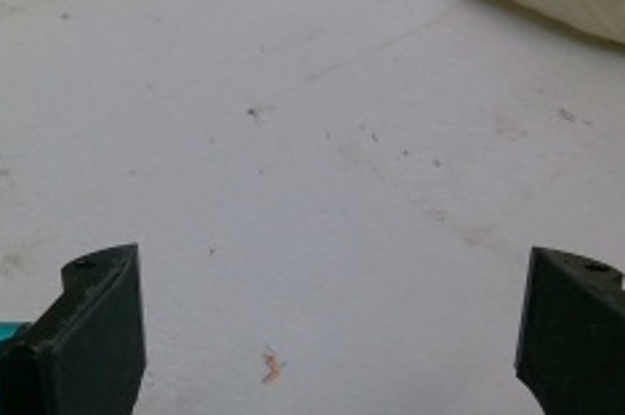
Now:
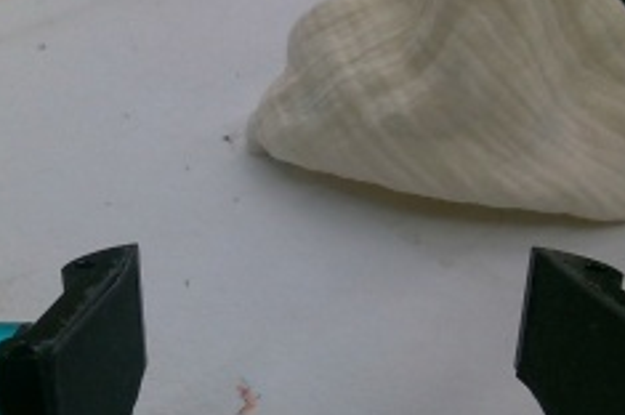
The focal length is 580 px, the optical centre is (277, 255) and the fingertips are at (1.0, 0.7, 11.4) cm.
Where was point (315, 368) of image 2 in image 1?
[340, 338]
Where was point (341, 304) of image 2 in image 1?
[366, 277]
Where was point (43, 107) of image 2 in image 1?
[66, 76]
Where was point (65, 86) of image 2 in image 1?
[87, 55]
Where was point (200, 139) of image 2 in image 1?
[224, 112]
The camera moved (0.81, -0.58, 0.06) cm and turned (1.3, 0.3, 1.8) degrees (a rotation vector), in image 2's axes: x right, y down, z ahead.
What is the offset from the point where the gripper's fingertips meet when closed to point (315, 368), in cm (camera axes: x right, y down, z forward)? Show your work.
Same point in image 1: (340, 338)
Lens distortion: small
With the camera's turn undone = (340, 338) rotated by (-1.3, -0.3, -1.8) degrees = (340, 349)
Disparity in x = 340 - 315 = 25 px
Pixels from centre = 340 - 277 = 63 px
Depth = (focal length * move right - pixels from centre * move ahead) / disparity = (580 * 0.81 - 63 * 0.06) / 25 = (469.8 - 3.78) / 25 = 466.02 / 25 = 18.6 cm
Right of the camera = (x - centre x) * depth / focal length = (315 - 277) * 18.6 / 580 = 1.2 cm
Down from the camera = (y - centre y) * depth / focal length = (368 - 255) * 18.6 / 580 = 3.6 cm
Offset = (right, down, depth) - fingertips = (1.2, 3.6, 18.6) - (1.0, 0.7, 11.4) = (0.2, 2.9, 7.2) cm
Between the fingers? no
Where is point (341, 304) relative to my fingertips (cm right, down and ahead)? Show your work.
Same point in image 1: (366, 277)
Lens distortion: small
With the camera's turn undone = (366, 277) rotated by (-1.3, -0.3, -1.8) degrees = (364, 287)
Disparity in x = 364 - 341 = 23 px
Pixels from centre = 364 - 277 = 87 px
Depth = (focal length * move right - pixels from centre * move ahead) / disparity = (580 * 0.81 - 87 * 0.06) / 23 = (469.8 - 5.22) / 23 = 464.58 / 23 = 20.2 cm
Right of the camera = (x - centre x) * depth / focal length = (341 - 277) * 20.2 / 580 = 2.2 cm
Down from the camera = (y - centre y) * depth / focal length = (304 - 255) * 20.2 / 580 = 1.7 cm
Offset = (right, down, depth) - fingertips = (2.2, 1.7, 20.2) - (1.0, 0.7, 11.4) = (1.2, 1.0, 8.8) cm
Between the fingers? no
